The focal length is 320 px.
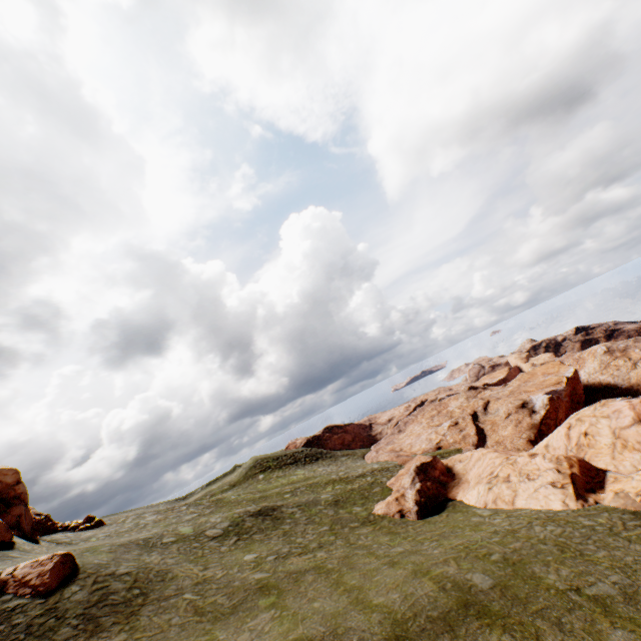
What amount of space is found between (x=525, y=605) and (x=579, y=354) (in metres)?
77.5

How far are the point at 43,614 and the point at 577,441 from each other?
37.6 meters

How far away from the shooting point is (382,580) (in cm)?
1512

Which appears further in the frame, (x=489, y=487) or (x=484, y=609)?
(x=489, y=487)

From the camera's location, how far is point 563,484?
21.7 metres

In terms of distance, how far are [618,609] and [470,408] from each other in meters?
46.9

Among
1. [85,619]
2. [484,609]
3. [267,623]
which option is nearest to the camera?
[484,609]

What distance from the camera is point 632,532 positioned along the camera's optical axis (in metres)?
15.7

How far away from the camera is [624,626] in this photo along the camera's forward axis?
1021 centimetres

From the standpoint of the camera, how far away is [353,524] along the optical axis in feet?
85.8

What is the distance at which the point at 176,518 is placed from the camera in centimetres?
3553

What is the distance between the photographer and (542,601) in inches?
462

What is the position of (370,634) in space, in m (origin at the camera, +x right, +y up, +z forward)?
(1.79, -11.32, 11.55)

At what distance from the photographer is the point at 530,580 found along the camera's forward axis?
13.0 metres

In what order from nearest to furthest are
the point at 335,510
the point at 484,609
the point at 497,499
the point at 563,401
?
the point at 484,609, the point at 497,499, the point at 335,510, the point at 563,401

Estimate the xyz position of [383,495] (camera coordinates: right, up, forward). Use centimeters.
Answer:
(638, -1782, 3269)

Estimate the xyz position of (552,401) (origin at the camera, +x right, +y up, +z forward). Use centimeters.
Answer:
(3009, -1046, 4159)

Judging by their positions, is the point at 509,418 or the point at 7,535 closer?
the point at 7,535

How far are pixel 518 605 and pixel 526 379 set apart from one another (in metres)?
55.3

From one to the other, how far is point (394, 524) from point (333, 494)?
11272 millimetres

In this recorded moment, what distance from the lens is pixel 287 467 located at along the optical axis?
59250 millimetres

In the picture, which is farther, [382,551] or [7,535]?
[7,535]

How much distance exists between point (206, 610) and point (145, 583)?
503 centimetres
